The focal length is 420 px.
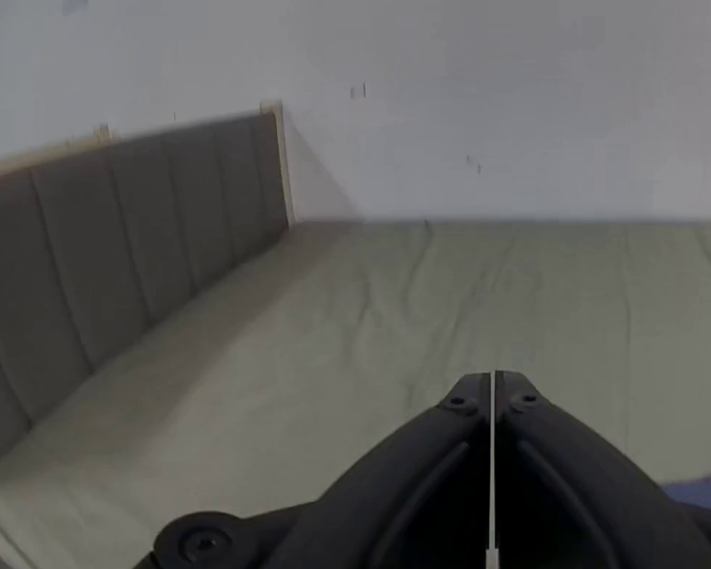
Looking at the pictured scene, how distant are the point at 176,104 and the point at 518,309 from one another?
1331mm

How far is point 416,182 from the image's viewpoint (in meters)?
1.183

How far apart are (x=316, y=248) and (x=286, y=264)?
0.351 feet

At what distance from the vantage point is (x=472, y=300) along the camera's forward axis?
73.9cm

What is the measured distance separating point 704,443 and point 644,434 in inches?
2.92

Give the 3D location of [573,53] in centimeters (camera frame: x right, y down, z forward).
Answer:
(55.4, -61.4, 87.2)

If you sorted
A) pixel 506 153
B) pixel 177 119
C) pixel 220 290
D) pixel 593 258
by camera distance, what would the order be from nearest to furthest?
pixel 593 258, pixel 220 290, pixel 506 153, pixel 177 119

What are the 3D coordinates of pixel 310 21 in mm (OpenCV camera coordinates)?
(-182, -755, 1077)

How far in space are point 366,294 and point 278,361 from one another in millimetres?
245

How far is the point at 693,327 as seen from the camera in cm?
51.7

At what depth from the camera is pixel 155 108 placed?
54.71 inches

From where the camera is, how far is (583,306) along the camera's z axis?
2.141ft

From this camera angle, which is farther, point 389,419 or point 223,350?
point 223,350

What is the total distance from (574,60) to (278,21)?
2.943 ft

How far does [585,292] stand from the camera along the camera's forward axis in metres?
0.690

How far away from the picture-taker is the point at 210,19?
46.34 inches

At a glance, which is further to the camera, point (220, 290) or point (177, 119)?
point (177, 119)

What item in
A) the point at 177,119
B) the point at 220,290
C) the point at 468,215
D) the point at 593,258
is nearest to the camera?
the point at 593,258

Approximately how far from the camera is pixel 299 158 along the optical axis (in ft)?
4.187

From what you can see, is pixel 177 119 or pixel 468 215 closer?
pixel 468 215

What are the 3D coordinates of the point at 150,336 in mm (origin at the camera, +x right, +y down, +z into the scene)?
(-401, 111, 766)

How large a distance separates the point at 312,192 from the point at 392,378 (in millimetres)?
860

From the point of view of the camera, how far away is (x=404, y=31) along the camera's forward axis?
1.003 metres
